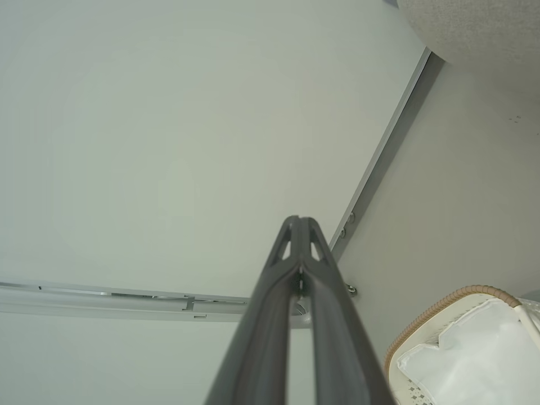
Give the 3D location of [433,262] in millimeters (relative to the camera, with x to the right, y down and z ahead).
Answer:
(355, 132, 573)

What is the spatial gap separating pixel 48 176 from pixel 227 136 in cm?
42.6

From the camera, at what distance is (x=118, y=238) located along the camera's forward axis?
78.9cm

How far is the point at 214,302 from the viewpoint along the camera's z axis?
930 millimetres

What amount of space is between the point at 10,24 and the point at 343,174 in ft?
2.497

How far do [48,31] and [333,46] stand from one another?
552 millimetres

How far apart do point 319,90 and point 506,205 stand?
436 mm

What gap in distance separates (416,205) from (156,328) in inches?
30.16

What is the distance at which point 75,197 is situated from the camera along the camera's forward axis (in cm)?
70.6

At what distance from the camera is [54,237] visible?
30.04 inches

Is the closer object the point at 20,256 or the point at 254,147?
the point at 254,147

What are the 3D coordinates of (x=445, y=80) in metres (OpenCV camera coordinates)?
(0.418, -0.291, 0.620)

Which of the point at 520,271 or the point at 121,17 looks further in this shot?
the point at 121,17

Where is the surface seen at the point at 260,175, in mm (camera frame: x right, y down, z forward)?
(-25, -72, 734)

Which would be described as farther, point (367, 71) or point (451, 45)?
point (367, 71)

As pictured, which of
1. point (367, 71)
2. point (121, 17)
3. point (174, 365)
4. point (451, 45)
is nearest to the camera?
point (451, 45)

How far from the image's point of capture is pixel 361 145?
707 millimetres

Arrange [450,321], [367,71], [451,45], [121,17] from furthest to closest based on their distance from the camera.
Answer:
[367,71] > [121,17] > [450,321] > [451,45]

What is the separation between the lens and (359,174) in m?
0.753

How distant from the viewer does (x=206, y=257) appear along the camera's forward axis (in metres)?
0.874

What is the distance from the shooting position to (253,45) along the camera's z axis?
57.0cm

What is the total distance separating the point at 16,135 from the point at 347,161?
2.508 feet

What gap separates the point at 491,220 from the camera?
1.519ft
